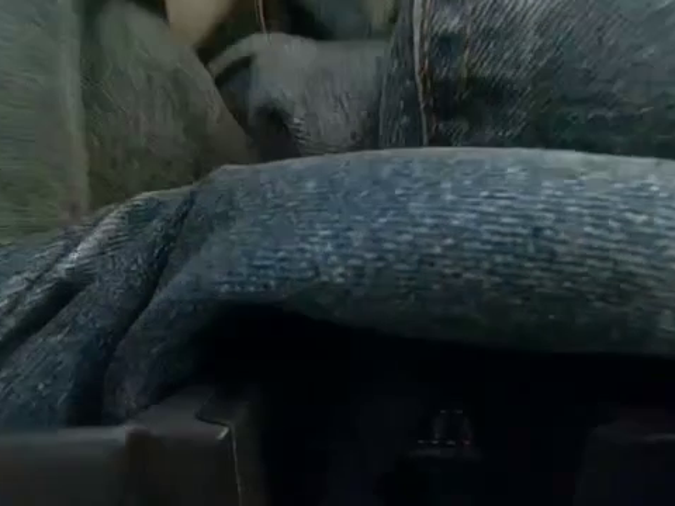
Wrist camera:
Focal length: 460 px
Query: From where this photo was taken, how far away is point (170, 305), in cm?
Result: Approximately 6.7 cm.
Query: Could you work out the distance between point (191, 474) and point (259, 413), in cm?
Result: Approximately 2.2 cm.
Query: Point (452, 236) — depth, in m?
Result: Approximately 0.058 m.
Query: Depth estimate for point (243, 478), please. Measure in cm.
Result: Approximately 6.2 cm.
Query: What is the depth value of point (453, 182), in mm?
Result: Approximately 62 mm.
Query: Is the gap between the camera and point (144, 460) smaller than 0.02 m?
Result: Nope.
